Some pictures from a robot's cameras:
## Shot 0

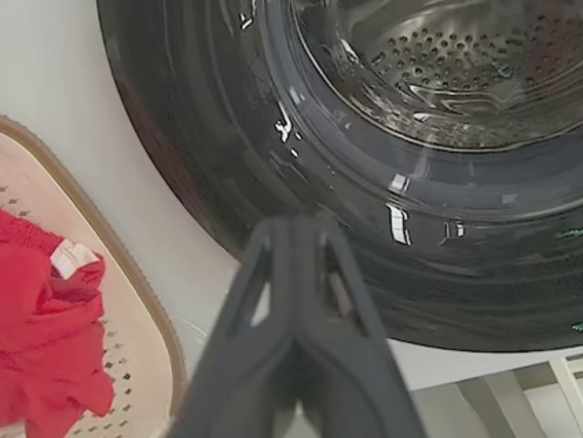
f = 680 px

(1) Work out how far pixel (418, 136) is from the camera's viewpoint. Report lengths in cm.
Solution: 46.6
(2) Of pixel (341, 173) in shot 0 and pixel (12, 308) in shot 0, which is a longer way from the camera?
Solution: pixel (341, 173) in shot 0
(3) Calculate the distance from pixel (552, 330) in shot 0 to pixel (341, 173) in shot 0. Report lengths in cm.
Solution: 17.1
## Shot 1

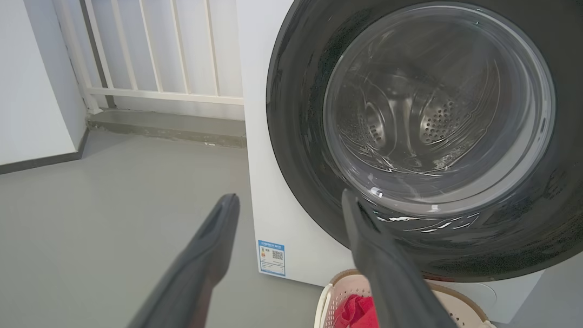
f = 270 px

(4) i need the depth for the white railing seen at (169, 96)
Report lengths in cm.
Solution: 135.0
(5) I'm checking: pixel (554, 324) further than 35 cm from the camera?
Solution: yes
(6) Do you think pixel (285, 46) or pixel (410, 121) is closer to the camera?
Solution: pixel (285, 46)
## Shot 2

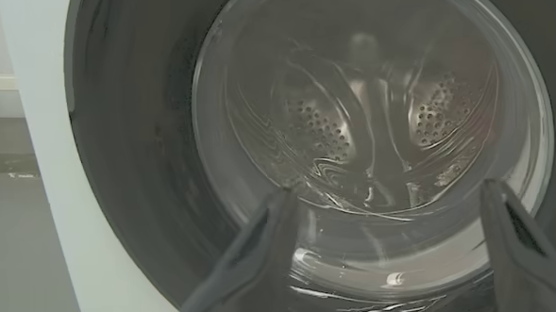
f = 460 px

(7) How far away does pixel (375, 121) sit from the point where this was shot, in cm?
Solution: 40.8
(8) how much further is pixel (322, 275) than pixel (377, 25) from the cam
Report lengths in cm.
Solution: 7.5
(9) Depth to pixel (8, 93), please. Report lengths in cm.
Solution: 135.0
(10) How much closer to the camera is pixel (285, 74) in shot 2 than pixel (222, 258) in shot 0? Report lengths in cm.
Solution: 12.2
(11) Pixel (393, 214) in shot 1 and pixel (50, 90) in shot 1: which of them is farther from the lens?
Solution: pixel (50, 90) in shot 1
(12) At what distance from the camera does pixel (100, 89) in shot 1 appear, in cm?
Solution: 148.0
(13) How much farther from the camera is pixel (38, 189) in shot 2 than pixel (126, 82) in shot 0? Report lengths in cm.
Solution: 82.4
